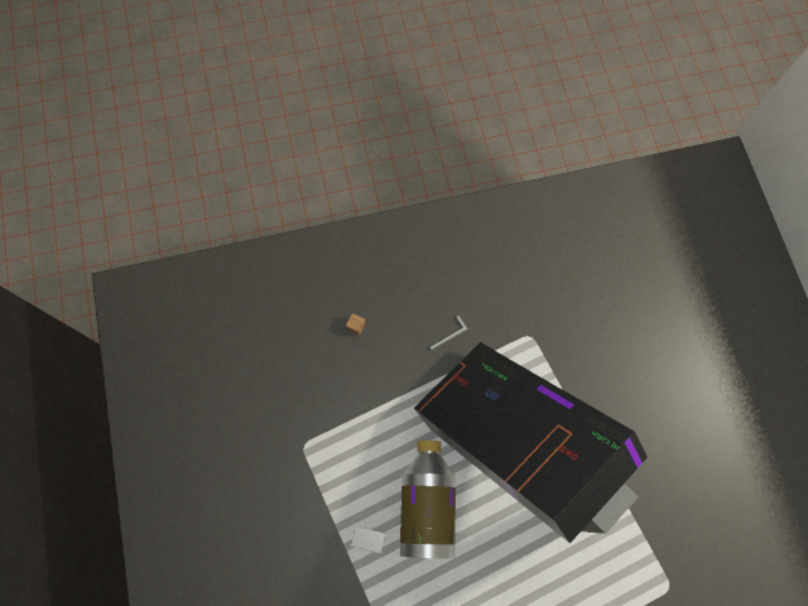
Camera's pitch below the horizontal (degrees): 73°
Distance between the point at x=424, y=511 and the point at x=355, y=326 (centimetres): 25.9 centimeters
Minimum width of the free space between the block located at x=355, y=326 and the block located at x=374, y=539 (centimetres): 24.7 centimeters
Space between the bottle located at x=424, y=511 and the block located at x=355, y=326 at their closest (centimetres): 16.5 centimeters
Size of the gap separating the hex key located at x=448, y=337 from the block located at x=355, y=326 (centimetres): 9.3 centimeters
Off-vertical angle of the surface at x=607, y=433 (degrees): 48°
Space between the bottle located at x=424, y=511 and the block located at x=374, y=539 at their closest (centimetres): 1.9 centimeters
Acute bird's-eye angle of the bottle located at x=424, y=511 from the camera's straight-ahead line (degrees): 1°
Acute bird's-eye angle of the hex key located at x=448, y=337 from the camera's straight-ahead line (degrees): 58°
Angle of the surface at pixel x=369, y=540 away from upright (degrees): 90°
